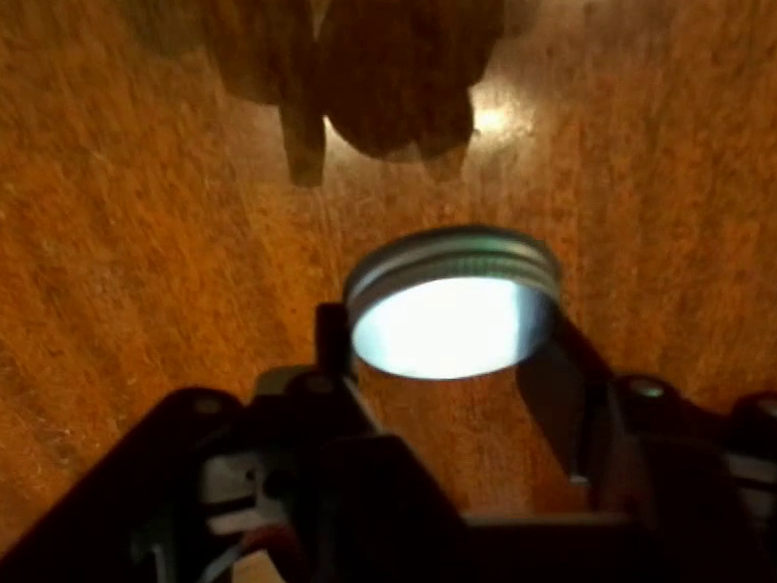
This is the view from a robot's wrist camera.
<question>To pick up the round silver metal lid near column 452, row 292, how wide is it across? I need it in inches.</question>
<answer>1.6 in</answer>
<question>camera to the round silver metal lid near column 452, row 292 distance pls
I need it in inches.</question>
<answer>5.4 in</answer>
